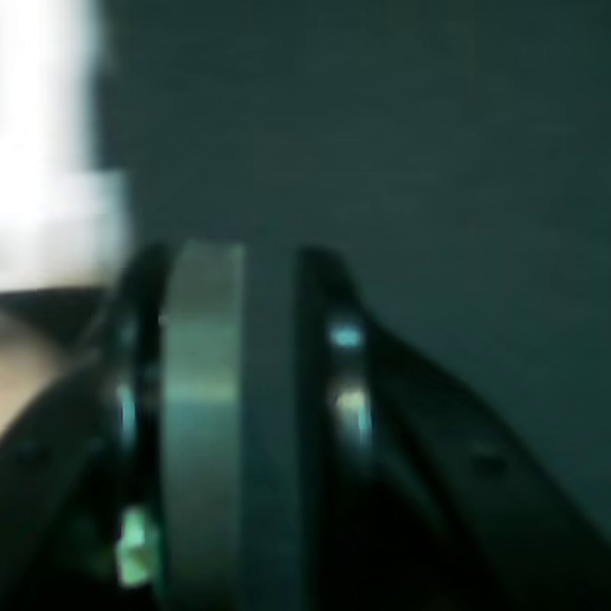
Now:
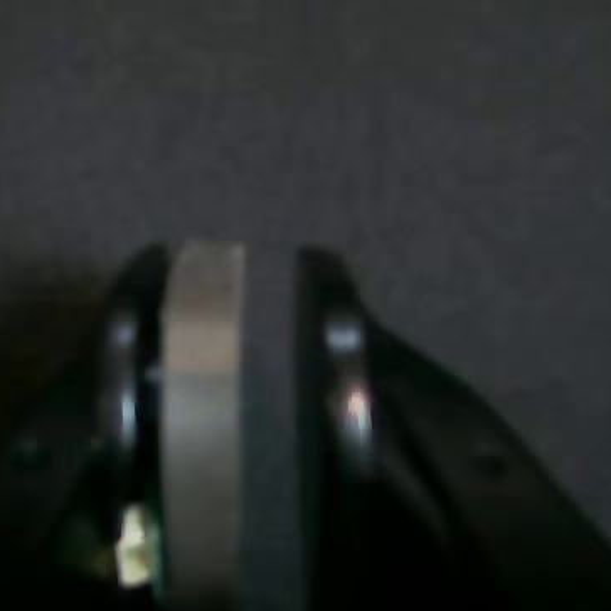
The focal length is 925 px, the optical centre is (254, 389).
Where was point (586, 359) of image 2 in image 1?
out of view
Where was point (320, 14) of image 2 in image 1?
out of view
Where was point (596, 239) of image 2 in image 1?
out of view
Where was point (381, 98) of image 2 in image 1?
out of view
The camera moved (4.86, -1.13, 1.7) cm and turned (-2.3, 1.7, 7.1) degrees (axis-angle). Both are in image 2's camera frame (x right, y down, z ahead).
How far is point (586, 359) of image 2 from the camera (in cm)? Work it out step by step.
Match in image 1: out of view, so can't triangulate
Estimated depth: about 17.8 cm
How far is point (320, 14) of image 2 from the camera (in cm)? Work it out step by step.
Match in image 1: out of view, so can't triangulate
Estimated depth: about 16.0 cm
